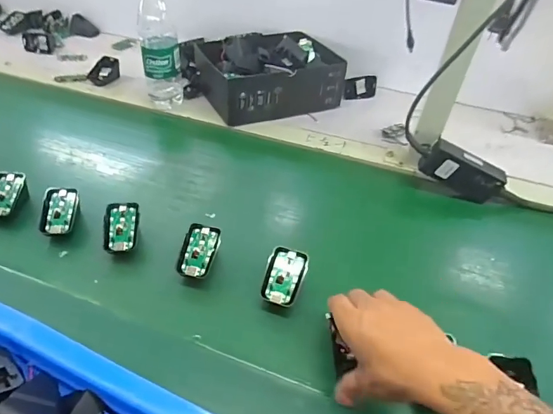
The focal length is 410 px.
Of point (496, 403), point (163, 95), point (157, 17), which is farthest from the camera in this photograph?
point (163, 95)

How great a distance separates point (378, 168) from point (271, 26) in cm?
59.3

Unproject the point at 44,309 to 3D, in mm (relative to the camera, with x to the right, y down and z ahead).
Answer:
(-252, 111, 422)

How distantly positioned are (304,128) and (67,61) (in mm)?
590

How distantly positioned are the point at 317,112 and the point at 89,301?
1.760 ft

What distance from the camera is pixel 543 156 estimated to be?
2.428ft

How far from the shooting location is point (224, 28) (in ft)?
3.630

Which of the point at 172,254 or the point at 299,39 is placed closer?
the point at 172,254

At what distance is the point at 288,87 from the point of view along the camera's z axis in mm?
746

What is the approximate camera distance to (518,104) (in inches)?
32.46

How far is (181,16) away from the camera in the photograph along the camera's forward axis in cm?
109.7

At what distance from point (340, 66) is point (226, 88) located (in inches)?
8.83

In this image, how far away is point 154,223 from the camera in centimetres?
55.8

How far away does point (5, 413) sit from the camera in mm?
222

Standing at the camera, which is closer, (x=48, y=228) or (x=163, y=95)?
(x=48, y=228)

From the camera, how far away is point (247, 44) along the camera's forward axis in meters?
0.813

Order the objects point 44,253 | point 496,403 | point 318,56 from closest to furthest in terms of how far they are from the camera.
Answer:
point 496,403
point 44,253
point 318,56

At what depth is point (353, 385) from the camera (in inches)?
14.56

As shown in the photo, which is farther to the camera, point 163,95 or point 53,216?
point 163,95

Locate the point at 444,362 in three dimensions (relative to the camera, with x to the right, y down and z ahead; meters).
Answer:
(0.117, 0.110, 0.296)

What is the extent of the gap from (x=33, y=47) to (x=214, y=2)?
46.1 cm

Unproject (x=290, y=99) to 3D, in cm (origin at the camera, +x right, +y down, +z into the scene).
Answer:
(2.2, -19.9, 76.2)

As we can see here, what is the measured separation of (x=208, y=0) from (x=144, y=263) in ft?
2.718
